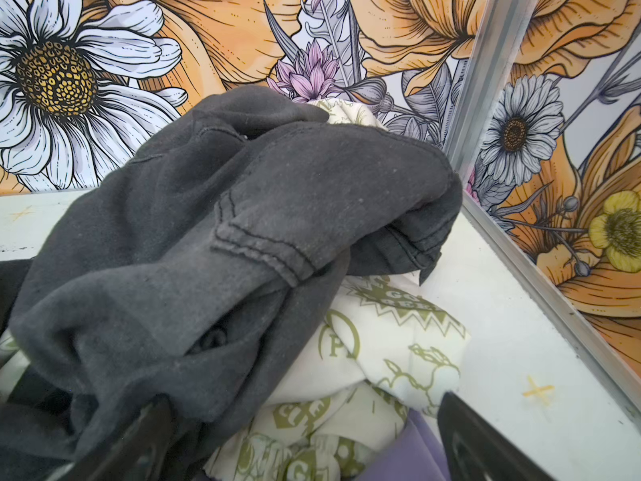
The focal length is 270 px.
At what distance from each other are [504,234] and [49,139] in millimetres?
670

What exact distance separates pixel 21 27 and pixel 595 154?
63.4cm

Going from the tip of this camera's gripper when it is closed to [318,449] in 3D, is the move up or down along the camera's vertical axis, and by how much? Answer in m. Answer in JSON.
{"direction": "down", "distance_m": 0.045}

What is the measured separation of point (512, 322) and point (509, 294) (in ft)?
0.095

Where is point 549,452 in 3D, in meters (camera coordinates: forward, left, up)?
(0.163, -0.136, -0.118)

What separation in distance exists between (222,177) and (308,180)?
54 millimetres

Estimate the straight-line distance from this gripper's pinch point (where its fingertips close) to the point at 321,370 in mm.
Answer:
53

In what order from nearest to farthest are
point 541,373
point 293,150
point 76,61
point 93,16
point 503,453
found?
point 503,453, point 293,150, point 541,373, point 93,16, point 76,61

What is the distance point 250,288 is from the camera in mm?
84

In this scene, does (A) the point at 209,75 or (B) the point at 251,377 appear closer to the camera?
(B) the point at 251,377

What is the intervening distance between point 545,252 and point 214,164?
37.5 cm

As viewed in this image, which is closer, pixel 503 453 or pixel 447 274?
pixel 503 453

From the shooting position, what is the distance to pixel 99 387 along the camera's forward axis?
0.086m

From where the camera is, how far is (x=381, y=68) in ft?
1.272

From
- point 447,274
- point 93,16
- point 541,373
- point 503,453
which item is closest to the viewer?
point 503,453

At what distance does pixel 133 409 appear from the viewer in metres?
0.079

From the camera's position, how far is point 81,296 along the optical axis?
0.082 metres

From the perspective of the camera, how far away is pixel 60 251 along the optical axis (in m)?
0.118

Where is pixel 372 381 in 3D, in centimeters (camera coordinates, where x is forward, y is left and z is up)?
(14.0, -2.7, -7.0)

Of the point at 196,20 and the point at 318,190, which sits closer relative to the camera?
the point at 318,190

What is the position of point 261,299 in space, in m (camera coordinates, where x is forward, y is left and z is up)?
(0.090, 0.020, -0.019)

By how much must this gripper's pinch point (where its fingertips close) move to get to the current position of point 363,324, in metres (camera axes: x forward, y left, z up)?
(0.057, -0.031, 0.011)

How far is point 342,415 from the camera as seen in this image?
144 millimetres

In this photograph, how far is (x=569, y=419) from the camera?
17.6cm

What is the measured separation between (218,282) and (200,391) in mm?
32

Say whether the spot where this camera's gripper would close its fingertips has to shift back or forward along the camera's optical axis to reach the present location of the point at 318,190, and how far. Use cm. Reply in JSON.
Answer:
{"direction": "forward", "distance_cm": 1.9}

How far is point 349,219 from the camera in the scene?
108mm
